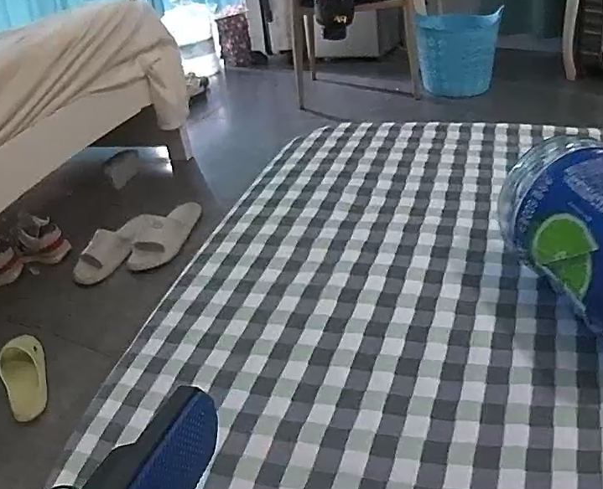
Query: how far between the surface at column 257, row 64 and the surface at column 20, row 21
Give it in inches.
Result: 59.7 inches.
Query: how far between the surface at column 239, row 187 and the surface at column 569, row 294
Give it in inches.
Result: 53.9 inches.
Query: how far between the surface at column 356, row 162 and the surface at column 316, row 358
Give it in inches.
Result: 7.3 inches.
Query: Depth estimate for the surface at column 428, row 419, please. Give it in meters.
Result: 0.182 meters.
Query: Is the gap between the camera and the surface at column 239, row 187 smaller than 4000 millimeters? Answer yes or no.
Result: Yes.
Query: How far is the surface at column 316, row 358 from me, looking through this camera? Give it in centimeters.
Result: 22.0 centimeters.
